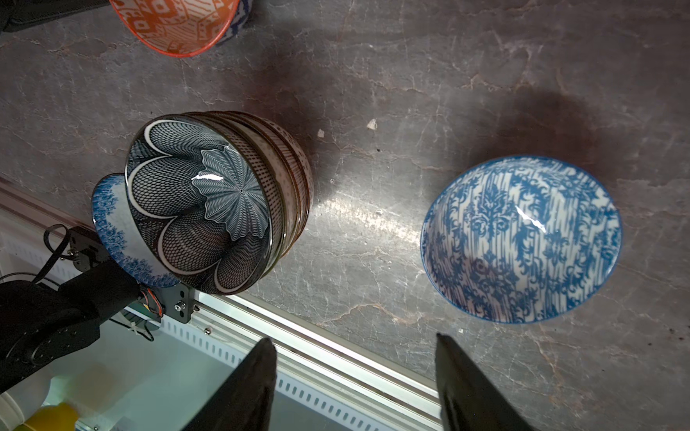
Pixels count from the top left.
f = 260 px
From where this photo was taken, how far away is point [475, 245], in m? About 0.226 m.
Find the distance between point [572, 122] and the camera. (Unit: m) Approximately 0.185 m.
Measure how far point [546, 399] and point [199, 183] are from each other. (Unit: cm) Straight line: 39.3 cm.
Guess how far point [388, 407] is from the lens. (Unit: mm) Somewhere near 347 mm.
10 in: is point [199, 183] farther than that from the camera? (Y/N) N
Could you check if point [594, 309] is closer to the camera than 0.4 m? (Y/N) Y
